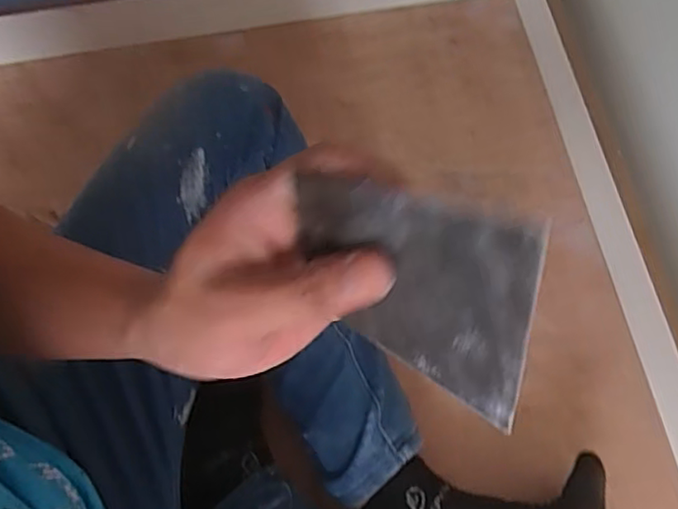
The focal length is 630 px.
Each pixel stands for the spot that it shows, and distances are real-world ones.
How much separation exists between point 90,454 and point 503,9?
71.3 centimetres

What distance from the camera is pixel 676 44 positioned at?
0.944m

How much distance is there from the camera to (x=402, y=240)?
0.712 ft

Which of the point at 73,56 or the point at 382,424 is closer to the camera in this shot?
the point at 382,424

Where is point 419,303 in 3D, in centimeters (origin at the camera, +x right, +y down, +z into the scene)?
(3.0, 1.8, 23.6)

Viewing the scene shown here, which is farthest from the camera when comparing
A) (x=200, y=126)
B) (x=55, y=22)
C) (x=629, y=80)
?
(x=629, y=80)

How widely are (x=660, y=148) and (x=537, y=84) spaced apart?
0.424m

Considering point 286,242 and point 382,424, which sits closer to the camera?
point 286,242

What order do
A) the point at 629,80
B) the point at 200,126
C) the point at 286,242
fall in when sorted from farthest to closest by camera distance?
the point at 629,80, the point at 200,126, the point at 286,242

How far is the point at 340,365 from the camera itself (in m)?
0.546

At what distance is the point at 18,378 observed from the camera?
0.481 metres

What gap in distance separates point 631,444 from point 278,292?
1.644ft

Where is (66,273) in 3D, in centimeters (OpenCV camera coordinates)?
(-14.6, 1.0, 33.9)

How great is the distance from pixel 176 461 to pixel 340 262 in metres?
0.322

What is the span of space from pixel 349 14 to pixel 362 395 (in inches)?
21.03

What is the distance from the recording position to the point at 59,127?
2.581 feet

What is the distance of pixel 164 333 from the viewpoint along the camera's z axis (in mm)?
269

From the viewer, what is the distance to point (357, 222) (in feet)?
0.743

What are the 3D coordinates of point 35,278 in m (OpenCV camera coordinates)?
(-0.166, 0.013, 0.347)

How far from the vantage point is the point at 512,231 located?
0.586 ft

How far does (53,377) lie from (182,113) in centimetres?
23.7

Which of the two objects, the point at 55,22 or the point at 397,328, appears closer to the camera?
the point at 397,328

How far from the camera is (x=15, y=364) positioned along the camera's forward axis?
0.480m
